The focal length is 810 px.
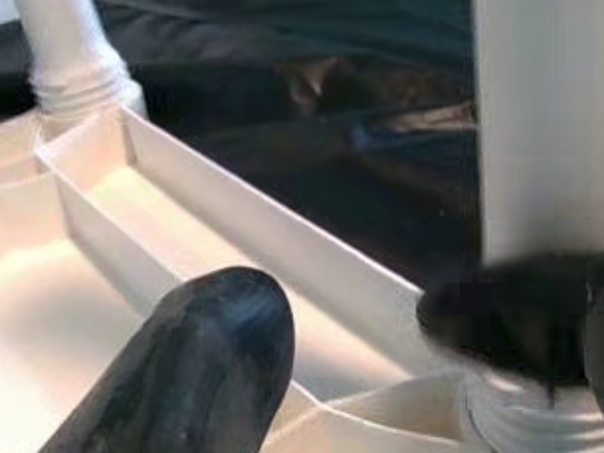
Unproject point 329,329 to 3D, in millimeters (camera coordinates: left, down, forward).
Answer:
(-10, 33, 260)

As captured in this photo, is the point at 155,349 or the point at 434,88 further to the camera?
the point at 434,88

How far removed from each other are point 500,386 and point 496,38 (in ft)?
0.245

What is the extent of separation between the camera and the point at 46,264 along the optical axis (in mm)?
325

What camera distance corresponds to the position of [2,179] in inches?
14.38

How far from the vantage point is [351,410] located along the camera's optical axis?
0.201m

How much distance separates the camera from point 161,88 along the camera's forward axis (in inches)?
17.50

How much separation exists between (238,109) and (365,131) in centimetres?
8.8

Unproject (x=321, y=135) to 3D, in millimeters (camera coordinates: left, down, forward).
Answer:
(-10, -41, 367)

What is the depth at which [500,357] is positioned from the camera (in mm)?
145

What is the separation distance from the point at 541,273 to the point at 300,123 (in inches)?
9.77

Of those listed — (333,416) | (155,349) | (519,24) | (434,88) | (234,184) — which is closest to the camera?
(155,349)

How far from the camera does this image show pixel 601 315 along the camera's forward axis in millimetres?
100

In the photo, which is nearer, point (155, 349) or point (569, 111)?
point (155, 349)

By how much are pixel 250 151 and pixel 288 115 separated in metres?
0.045

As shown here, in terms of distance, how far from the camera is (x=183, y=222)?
33.2 cm

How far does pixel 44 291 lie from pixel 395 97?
0.191 m

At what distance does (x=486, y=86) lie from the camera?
0.147 m

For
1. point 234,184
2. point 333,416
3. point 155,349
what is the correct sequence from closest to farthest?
point 155,349 < point 333,416 < point 234,184

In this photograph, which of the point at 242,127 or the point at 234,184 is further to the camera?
the point at 242,127

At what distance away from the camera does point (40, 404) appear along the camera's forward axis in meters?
0.251

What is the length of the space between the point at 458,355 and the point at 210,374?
8.4 cm

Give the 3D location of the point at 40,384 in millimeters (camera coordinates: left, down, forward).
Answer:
(82, 50, 261)
